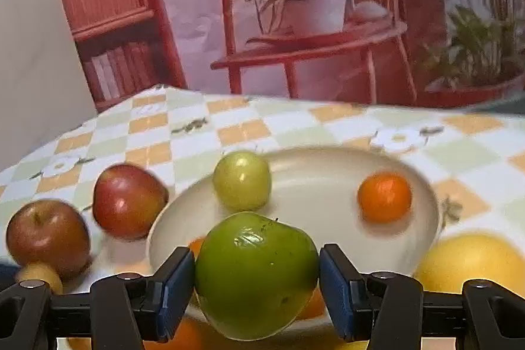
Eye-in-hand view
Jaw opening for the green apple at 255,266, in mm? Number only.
39
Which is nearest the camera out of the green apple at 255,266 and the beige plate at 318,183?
green apple
